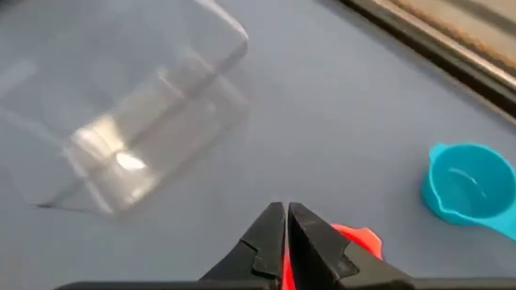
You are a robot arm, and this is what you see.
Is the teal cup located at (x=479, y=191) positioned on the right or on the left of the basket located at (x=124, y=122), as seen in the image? Right.
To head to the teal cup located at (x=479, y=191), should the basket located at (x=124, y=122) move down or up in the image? Down.
